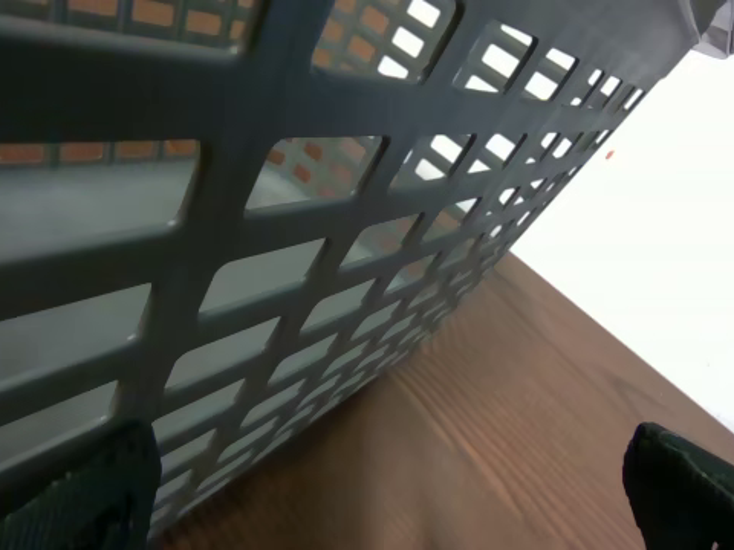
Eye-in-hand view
Looking through the camera, the point at [147, 381] is about 10 centimetres away.
In this photo, of the point at [329, 225] and the point at [87, 471], the one closer to the camera is the point at [87, 471].
The estimated depth of the point at [682, 385] from the camera is 57 centimetres.
Between the point at [713, 526] and the point at [717, 277], the one that comes first in depth is the point at [713, 526].
By my estimate, the point at [370, 217] is 12 centimetres from the camera.
